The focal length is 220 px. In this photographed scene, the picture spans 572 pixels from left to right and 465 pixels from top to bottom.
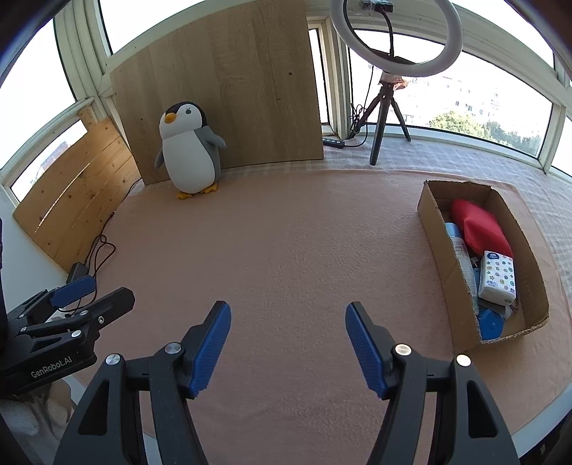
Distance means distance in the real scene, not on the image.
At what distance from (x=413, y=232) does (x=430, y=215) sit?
43 mm

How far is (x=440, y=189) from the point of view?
11.55 inches

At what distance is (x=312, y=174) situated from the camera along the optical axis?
1.442 ft

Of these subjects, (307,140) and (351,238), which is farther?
(307,140)

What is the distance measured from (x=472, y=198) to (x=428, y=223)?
0.421ft

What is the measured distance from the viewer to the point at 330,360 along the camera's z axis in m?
0.229

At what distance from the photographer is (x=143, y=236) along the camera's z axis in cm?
42.5

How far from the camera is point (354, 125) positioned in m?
0.471

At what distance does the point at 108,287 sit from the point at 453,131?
3.293ft

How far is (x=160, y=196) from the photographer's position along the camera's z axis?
51.0 cm

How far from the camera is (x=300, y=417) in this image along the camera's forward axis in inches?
7.63

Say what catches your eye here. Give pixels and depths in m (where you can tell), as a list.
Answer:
- tissue pack (498,275)
- spray bottle (459,247): 0.240 m
- tripod (390,89): 0.345 m
- cardboard box (434,229): 0.267 m
- red pouch (479,225)

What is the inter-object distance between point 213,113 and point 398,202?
431mm

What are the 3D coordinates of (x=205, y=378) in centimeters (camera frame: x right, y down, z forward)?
(-3.2, 5.0, 7.2)

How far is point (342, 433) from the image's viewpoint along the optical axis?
0.568ft

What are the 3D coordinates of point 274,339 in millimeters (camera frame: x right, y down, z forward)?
(-16, 110, 257)

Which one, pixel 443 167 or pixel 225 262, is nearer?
pixel 225 262

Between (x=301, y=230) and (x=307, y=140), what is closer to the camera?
(x=301, y=230)
